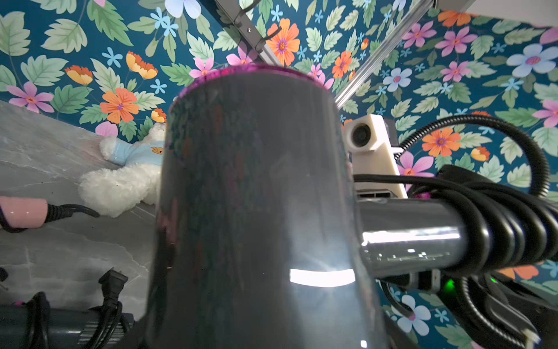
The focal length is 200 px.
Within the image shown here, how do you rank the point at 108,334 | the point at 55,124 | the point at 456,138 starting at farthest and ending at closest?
the point at 456,138
the point at 55,124
the point at 108,334

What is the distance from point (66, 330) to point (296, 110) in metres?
0.29

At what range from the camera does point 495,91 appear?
1.746 feet

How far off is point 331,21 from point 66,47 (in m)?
0.63

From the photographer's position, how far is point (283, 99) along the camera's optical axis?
64mm

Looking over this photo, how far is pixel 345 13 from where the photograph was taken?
57.8cm

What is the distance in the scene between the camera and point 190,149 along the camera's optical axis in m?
0.06

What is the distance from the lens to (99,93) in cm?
42.4

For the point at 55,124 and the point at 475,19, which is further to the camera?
the point at 475,19

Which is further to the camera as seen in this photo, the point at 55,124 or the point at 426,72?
the point at 426,72

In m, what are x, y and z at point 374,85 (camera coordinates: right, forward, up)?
(0.393, 0.727, 0.316)

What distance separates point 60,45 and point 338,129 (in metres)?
0.54

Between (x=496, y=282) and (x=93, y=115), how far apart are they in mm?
700

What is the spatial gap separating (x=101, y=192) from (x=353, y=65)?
2.657 feet

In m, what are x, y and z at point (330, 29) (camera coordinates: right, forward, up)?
(0.183, 0.583, 0.408)

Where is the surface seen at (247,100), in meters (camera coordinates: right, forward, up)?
(-0.007, 0.062, 0.022)

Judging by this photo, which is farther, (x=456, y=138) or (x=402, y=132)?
(x=402, y=132)

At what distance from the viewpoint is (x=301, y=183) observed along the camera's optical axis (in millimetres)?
60

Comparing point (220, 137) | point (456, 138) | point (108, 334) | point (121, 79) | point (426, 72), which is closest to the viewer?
point (220, 137)

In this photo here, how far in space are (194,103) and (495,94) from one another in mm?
816

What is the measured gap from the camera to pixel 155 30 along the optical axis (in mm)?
408

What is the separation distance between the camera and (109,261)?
0.923 ft

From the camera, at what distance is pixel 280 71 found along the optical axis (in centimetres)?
6.7
